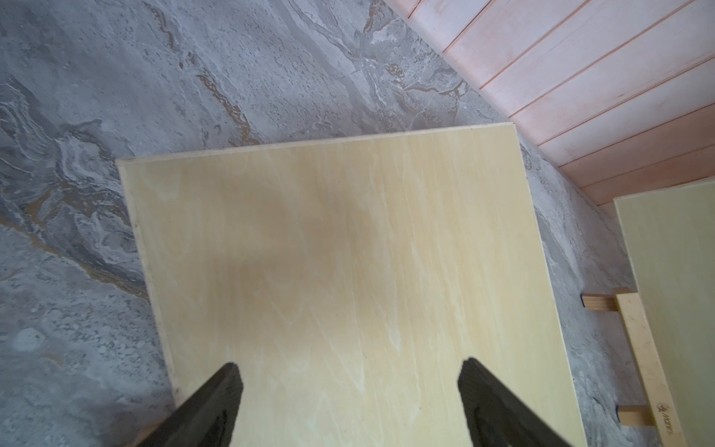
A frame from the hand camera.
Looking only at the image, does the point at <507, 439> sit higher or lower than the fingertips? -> lower
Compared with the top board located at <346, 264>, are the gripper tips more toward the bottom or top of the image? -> bottom
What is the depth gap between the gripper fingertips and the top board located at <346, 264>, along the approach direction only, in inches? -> 2.7
